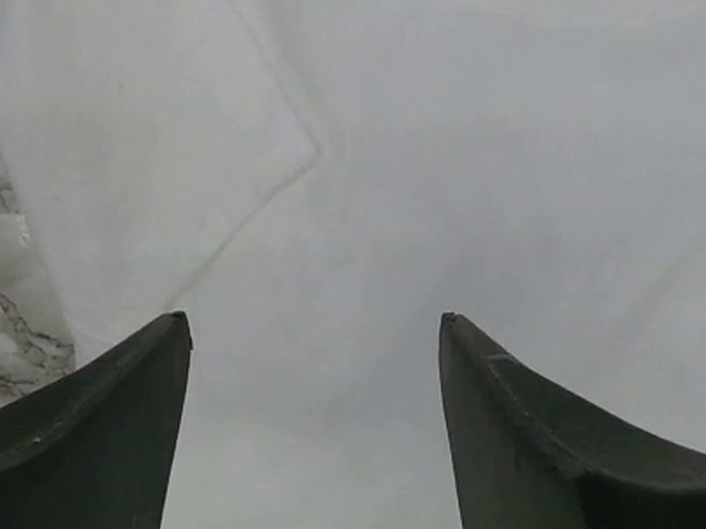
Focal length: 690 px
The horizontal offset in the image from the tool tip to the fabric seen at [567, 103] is 101 mm to the right.
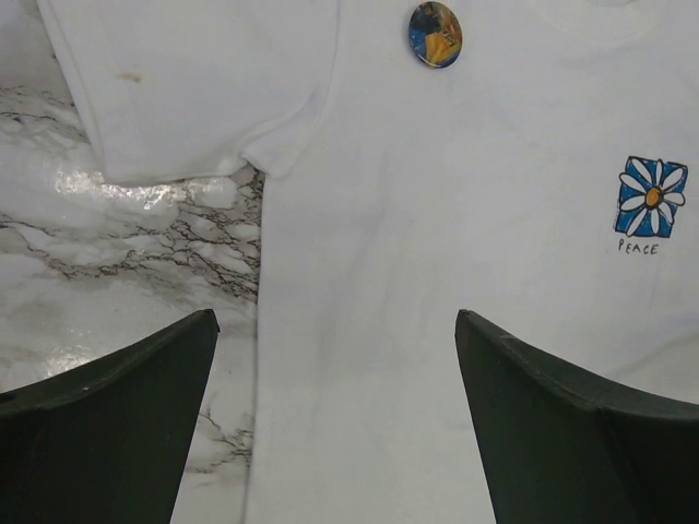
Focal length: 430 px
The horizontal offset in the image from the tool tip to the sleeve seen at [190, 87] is 91 mm to the left.
